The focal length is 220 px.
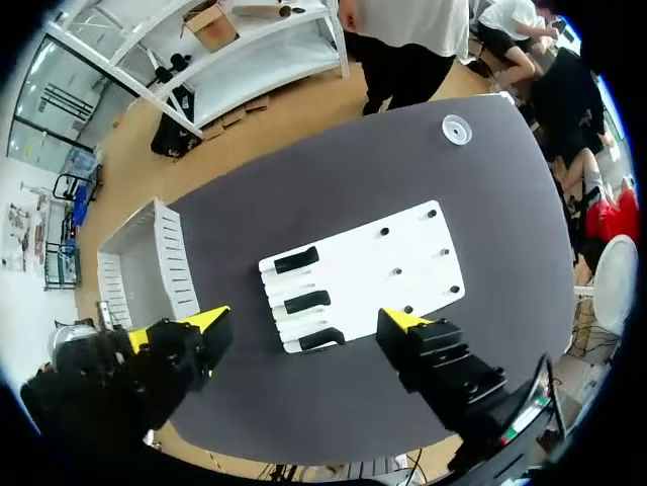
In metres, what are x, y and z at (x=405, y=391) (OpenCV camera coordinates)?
(0.158, 0.259, 0.262)

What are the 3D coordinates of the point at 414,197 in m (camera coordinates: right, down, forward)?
(0.160, -0.059, 0.300)

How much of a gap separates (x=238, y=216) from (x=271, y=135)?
1.04m

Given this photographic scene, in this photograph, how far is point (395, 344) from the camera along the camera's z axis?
0.09 metres

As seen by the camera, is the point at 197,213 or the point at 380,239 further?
the point at 197,213

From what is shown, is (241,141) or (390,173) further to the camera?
(241,141)

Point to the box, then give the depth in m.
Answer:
(136,271), 0.411 m

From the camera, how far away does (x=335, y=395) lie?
28.5 centimetres

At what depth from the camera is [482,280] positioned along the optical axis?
0.26 m

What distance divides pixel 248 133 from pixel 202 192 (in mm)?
1065

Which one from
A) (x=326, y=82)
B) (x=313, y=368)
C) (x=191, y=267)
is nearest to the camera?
(x=313, y=368)

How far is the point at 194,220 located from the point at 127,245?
26.0 centimetres

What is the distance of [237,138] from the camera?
126.5 centimetres

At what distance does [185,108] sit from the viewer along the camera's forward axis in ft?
3.94

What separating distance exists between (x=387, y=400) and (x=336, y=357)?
0.423ft

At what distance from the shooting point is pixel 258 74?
1134mm

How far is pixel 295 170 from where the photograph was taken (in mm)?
347

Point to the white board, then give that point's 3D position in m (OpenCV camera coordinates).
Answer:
[404,265], at (0.135, 0.042, 0.287)

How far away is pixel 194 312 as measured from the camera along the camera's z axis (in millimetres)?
341
